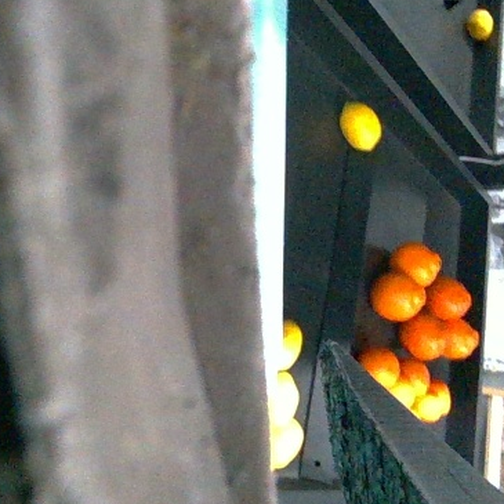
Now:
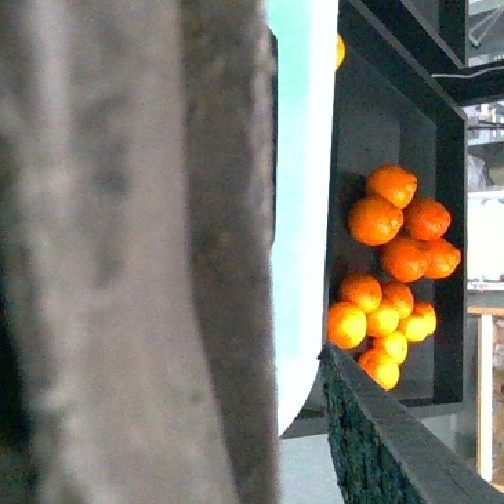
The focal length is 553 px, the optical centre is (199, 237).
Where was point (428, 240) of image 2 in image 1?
[448, 320]
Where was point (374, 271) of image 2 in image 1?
[393, 346]
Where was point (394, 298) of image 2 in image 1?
[411, 375]
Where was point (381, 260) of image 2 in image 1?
[401, 336]
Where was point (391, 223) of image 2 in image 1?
[413, 300]
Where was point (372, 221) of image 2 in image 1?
[394, 297]
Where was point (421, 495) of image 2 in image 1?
on the gripper
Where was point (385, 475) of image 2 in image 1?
on the gripper
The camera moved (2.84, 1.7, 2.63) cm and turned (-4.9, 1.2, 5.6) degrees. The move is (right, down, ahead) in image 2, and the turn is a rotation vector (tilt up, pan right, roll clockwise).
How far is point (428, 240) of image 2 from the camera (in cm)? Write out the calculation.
Match in image 1: (448, 320)
Lens distortion: small
Corrected for the turn = (448, 320) rotated by (4.9, -1.2, -5.6) degrees = (437, 248)
Parallax in x = 437 - 428 = 9 px, too small to triangulate
Depth ≈ 100.6 cm
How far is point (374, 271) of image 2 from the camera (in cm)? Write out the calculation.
Match in image 1: (393, 346)
Lens distortion: small
Corrected for the turn = (393, 346) rotated by (4.9, -1.2, -5.6) degrees = (385, 279)
Parallax in x = 385 - 374 = 11 px
Pixels from centre = 385 - 199 = 186 px
Depth = (focal length · move right - pixels from centre · move ahead) / parallax = (553 · 2.84 - 186 · 2.63) / 11 = (1570.52 - 489.18) / 11 = 1081.34 / 11 = 98.3 cm
